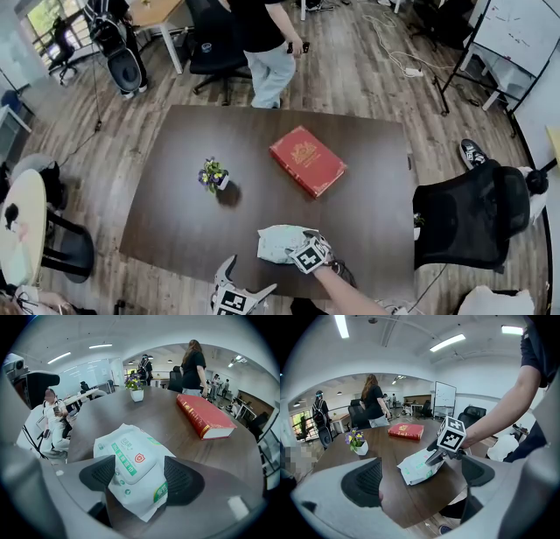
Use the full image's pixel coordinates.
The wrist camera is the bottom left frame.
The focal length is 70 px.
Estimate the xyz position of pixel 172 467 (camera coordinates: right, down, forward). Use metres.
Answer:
(0.038, 0.051, 0.065)

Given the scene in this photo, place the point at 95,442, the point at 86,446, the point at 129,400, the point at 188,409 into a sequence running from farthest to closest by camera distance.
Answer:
the point at 129,400 > the point at 188,409 > the point at 86,446 > the point at 95,442

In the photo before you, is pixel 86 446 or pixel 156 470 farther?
pixel 86 446

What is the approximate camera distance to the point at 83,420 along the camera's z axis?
297 mm

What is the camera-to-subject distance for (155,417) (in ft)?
0.856

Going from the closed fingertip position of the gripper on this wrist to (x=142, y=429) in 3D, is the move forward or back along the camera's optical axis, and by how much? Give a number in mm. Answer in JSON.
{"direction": "forward", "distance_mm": 108}

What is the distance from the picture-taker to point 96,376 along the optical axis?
3475 millimetres

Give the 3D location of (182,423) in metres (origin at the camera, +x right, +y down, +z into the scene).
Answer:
(0.158, -0.004, 0.219)

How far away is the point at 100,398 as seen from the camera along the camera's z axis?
1.901ft

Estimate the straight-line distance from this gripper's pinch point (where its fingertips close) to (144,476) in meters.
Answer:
0.036

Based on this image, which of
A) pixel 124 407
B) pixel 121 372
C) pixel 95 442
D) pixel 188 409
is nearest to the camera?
pixel 95 442

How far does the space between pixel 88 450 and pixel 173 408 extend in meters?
0.386

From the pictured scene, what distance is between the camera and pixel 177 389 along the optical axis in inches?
58.42

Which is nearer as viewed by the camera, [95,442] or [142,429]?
[95,442]

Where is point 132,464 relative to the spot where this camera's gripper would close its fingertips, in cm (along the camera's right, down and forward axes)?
(-0.7, 1.2, -0.7)

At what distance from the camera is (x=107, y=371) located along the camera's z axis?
369.8 cm

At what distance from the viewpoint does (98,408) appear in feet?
1.277

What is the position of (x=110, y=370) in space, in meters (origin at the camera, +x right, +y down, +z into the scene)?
(-2.175, -3.956, 3.800)

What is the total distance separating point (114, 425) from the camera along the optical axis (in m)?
0.244

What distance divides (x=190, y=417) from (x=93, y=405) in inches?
23.93

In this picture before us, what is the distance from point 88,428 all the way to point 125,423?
0.167 metres

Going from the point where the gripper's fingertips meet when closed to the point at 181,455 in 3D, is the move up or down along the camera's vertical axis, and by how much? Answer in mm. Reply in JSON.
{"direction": "down", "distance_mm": 21}

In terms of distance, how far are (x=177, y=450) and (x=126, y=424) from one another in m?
0.184

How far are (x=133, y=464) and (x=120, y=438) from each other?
0.071 meters

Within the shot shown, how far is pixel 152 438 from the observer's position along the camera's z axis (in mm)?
149

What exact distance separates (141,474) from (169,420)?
0.212 metres
